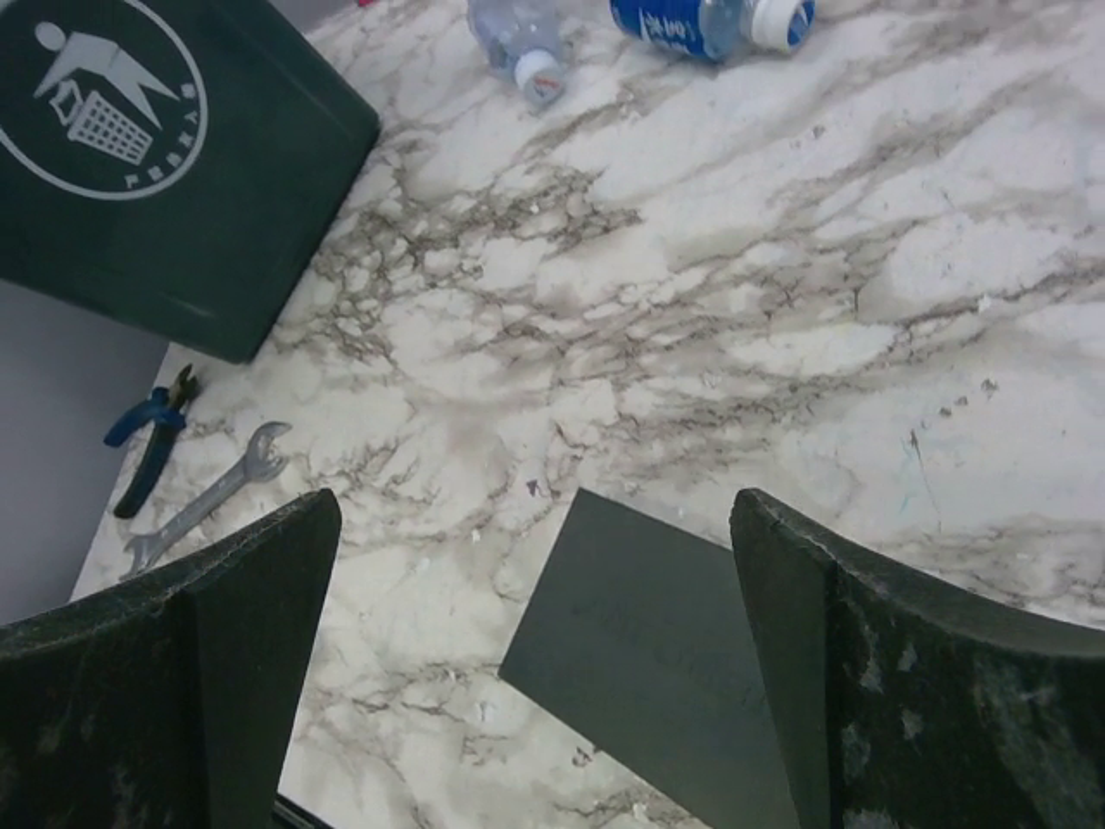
From the camera, how far is the bin? A rough figure will do.
19 in

More than 3 in wide: is that true of the white cap seen at (539, 73)? Write 1 for yes and 0 for no.
0

Find the depth of the bottle seen at (515, 33). A rough figure will do.
19 in

So how far away from us is the white cap seen at (539, 73) in this picture? A rough figure will do.
18 in

Compute the norm of the vector from the bottle seen at (515, 33) to the white cap seen at (539, 73). A rough figure will do.
2 in

